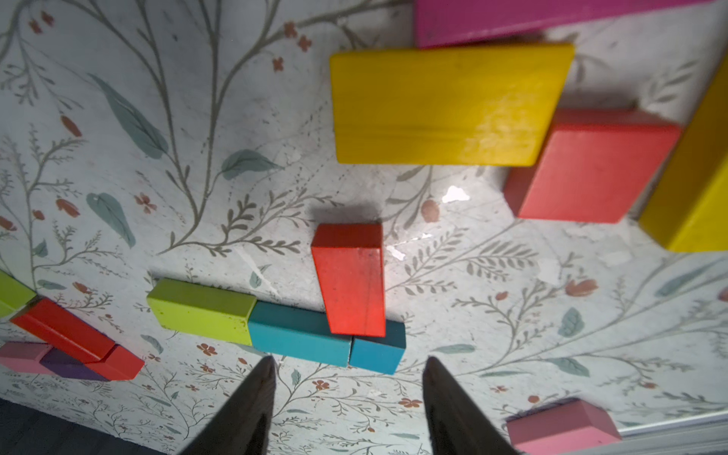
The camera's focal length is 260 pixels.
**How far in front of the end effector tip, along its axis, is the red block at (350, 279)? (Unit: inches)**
1.2 inches

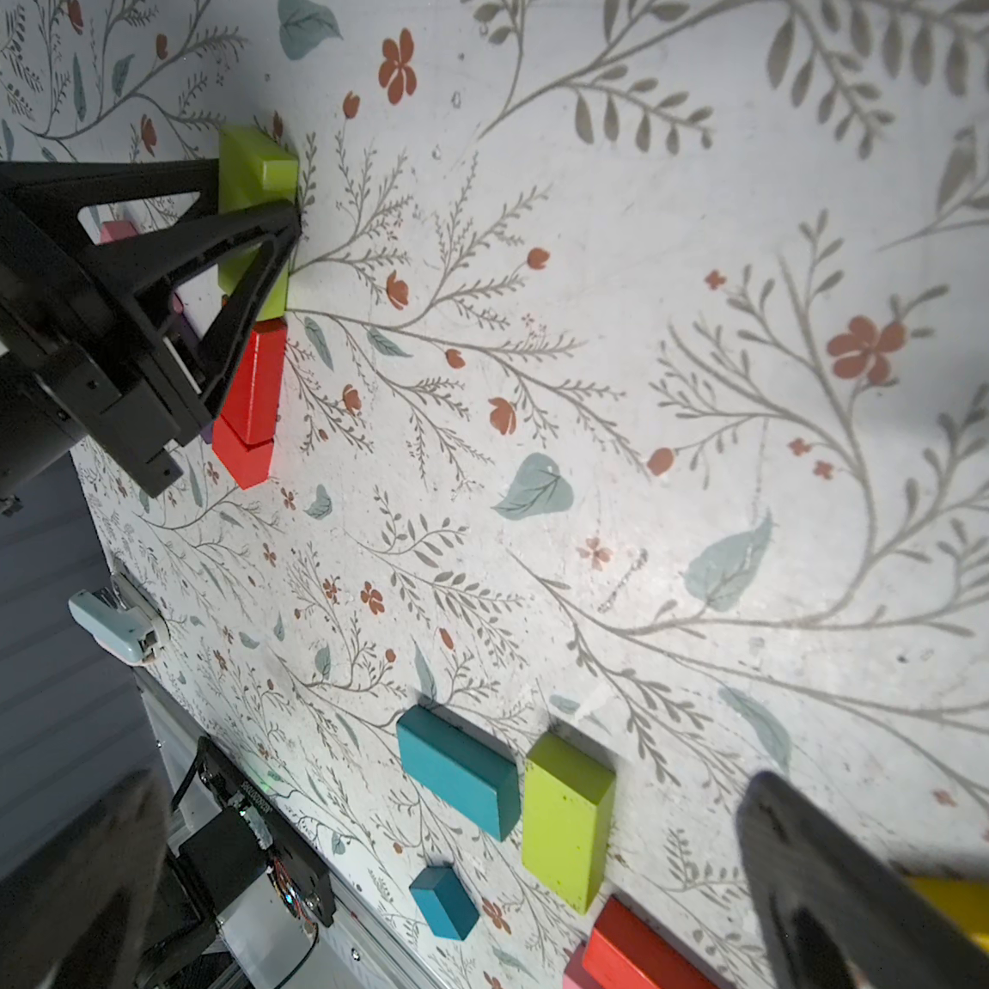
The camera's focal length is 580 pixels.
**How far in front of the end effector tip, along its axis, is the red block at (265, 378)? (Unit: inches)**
7.4 inches

